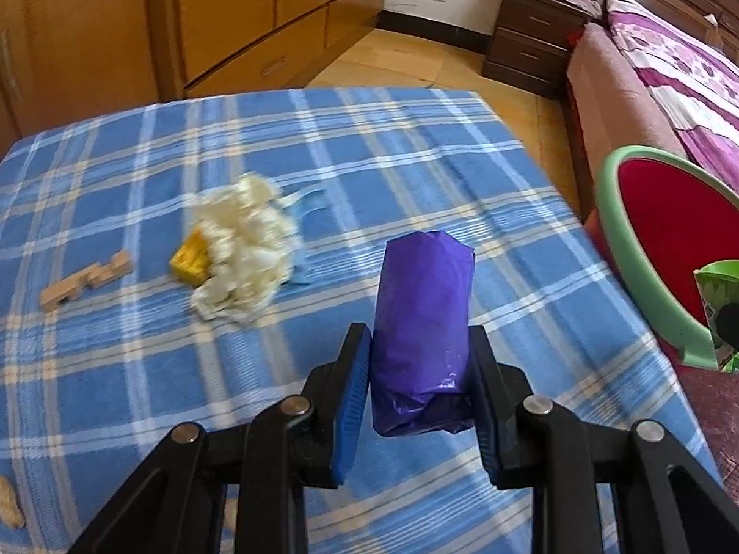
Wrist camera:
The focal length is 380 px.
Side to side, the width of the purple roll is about 1.1 inches.
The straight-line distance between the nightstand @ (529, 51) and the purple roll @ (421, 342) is 72.9 inches.
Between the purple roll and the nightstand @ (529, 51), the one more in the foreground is the purple roll.
